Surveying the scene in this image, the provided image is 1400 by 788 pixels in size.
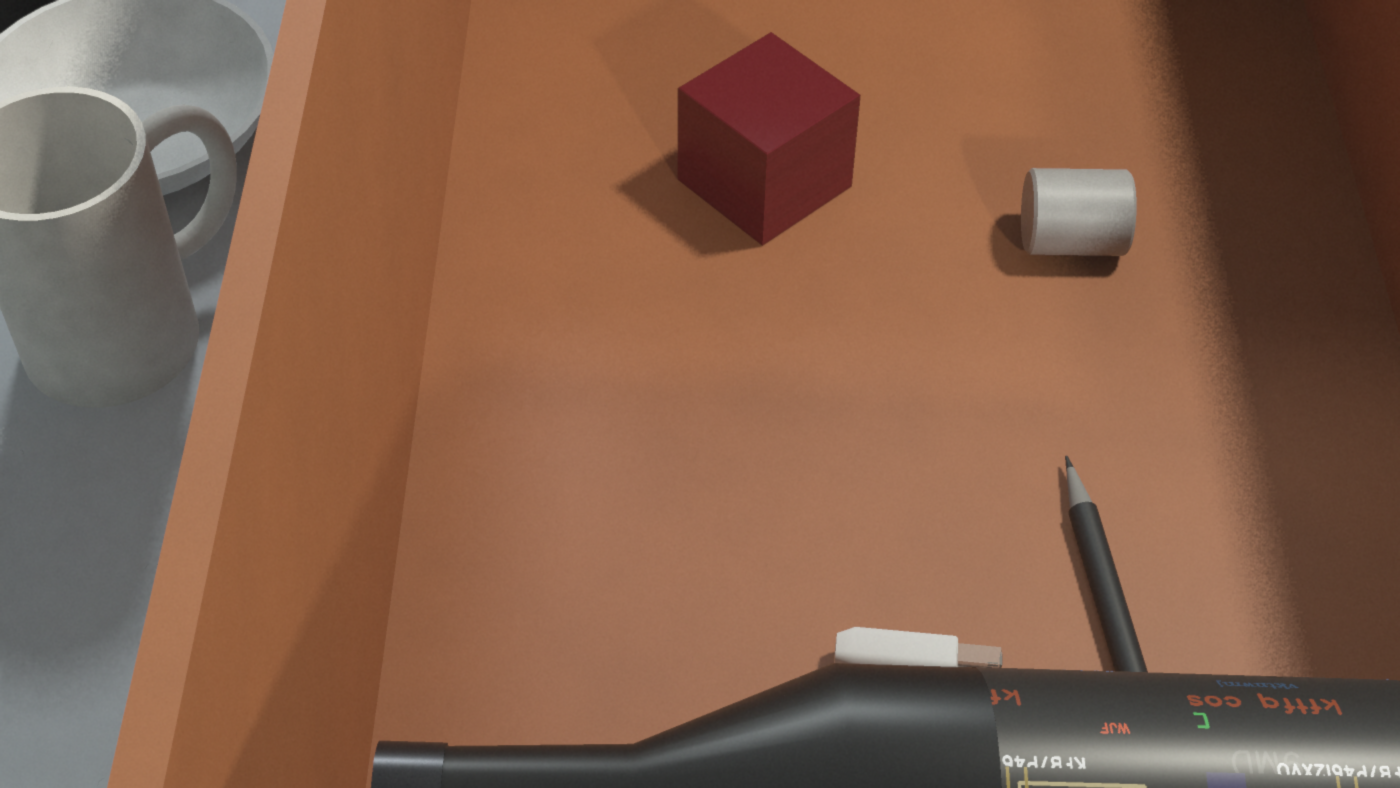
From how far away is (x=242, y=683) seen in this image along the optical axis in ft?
1.50

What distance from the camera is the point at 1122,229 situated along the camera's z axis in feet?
2.51

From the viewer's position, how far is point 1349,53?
82.6cm

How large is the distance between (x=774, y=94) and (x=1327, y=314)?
23.3cm

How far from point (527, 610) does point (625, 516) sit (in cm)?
5.2

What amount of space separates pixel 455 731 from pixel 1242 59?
18.34 inches

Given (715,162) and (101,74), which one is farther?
(101,74)

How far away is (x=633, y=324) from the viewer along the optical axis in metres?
0.76

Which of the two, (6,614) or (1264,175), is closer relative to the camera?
(6,614)

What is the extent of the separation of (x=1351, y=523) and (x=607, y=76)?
363 mm

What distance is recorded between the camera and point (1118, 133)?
833mm

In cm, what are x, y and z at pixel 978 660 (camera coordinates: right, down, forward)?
(9.3, 8.9, 65.1)

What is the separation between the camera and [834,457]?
0.72 meters

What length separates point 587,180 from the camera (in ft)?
2.66

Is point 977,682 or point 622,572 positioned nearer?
point 977,682

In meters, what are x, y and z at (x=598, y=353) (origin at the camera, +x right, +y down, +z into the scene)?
(-0.039, -0.016, 0.752)

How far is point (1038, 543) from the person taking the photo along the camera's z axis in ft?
2.29
